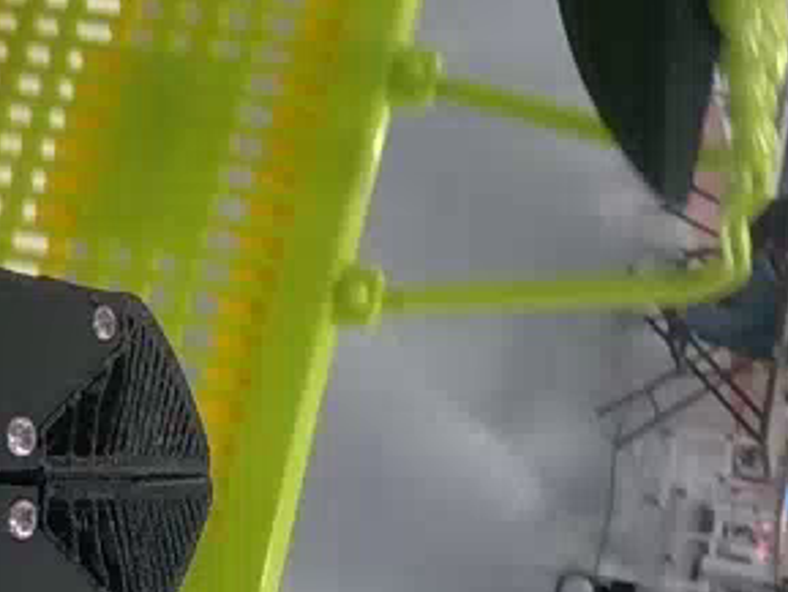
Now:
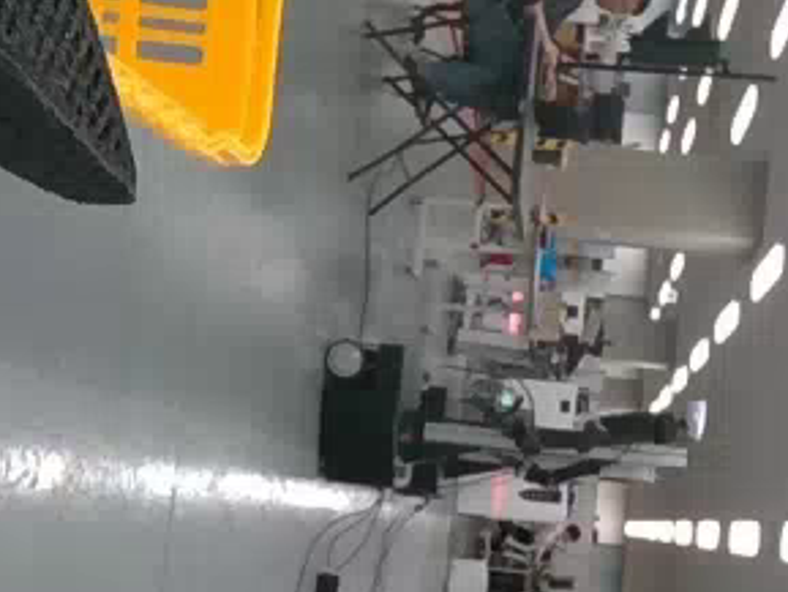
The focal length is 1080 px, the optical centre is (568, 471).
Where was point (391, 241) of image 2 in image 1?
[637, 471]
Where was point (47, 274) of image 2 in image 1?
hidden
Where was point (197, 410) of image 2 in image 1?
out of view
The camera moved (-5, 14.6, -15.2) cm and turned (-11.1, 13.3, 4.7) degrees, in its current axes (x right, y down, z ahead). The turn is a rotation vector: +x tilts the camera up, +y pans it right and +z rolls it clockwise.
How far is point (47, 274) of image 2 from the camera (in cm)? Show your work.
Match in image 1: hidden, so can't triangulate
Depth by eye ≈ 209.6 cm
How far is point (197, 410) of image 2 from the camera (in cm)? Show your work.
Match in image 1: out of view, so can't triangulate
Depth by eye ≈ 301.7 cm
